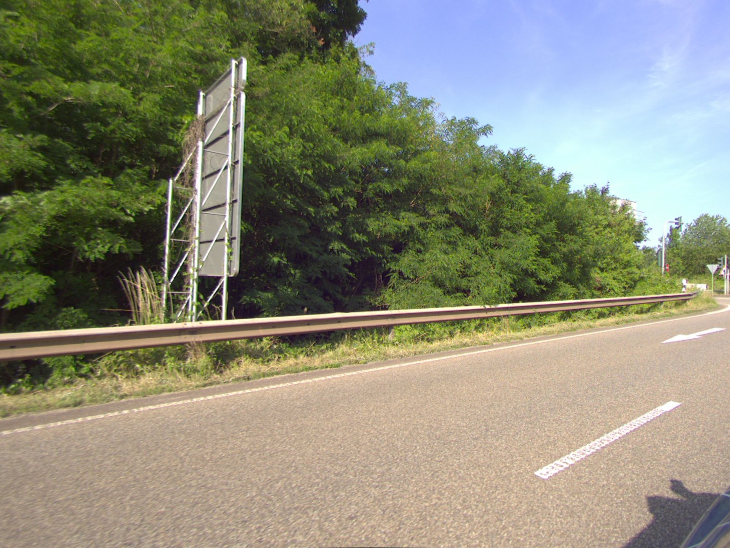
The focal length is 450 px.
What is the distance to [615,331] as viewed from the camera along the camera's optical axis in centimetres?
1177

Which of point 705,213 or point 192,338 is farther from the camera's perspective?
point 705,213

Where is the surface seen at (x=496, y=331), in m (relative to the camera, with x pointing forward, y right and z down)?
(10.56, 3.08, 1.30)

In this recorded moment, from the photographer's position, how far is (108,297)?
1279 cm

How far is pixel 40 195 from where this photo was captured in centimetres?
744

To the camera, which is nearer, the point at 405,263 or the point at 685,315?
the point at 405,263

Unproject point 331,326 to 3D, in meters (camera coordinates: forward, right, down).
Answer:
(8.02, -0.59, 0.89)

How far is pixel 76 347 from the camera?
5555mm

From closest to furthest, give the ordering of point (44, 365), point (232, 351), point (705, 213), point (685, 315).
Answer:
1. point (44, 365)
2. point (232, 351)
3. point (685, 315)
4. point (705, 213)

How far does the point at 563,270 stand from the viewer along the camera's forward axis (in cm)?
1900

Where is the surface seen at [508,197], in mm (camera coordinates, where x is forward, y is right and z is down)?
(16175, 5163, -2631)

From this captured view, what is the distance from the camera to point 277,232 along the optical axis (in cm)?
1214

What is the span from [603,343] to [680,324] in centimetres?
610

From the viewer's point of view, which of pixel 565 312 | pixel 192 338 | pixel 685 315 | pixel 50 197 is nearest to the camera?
pixel 192 338

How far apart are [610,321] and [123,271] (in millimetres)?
15631

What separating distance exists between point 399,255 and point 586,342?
7.43m

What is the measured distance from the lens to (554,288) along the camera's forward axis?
18548 mm

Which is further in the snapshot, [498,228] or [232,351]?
[498,228]

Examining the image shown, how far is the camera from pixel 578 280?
19.6 meters

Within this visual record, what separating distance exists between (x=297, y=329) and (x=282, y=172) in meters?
5.40

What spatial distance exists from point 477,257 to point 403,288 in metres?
3.03

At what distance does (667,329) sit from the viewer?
12417 millimetres

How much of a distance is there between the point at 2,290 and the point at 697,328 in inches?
643
